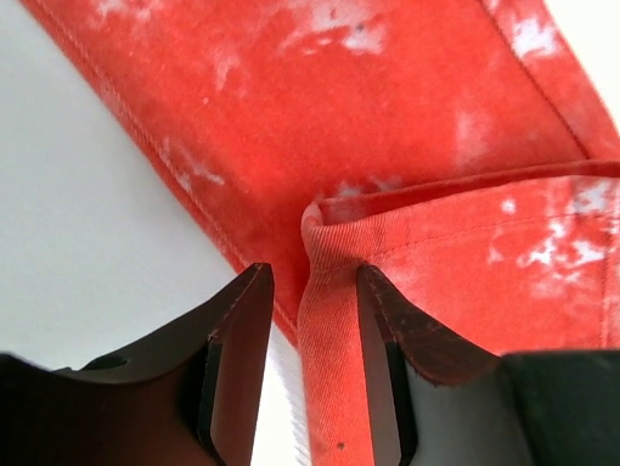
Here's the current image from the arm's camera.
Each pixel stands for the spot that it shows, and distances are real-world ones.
The Euclidean distance from the spot at (218,340) to the spot at (383,430) measures 3.4 centimetres.
The spot at (517,89) has a depth from the camera of 16.9 centimetres.
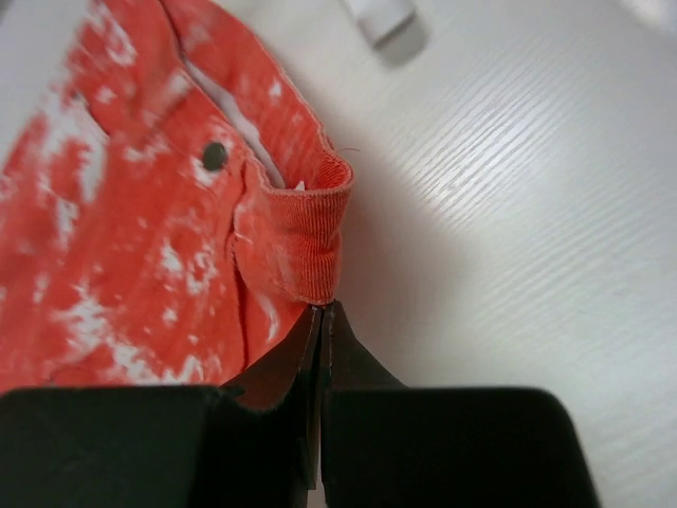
The Euclidean distance from the spot at (463,156) to the spot at (19,202) measures 37.8 centimetres.
The spot at (120,20) has a depth from the camera of 32.2 centimetres.
